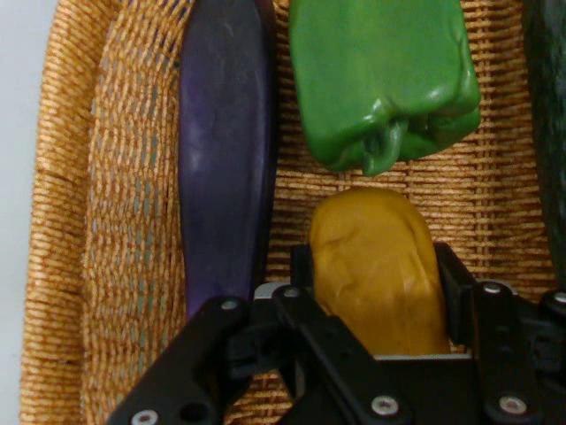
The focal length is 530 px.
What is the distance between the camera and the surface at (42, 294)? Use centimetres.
Approximately 18.5 centimetres.
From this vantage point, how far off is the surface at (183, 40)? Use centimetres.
21.4 centimetres.
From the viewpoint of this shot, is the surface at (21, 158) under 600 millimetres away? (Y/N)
Y
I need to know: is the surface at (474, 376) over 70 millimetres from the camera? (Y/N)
Y
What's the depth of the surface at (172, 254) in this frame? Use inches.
It's 8.7 inches away.
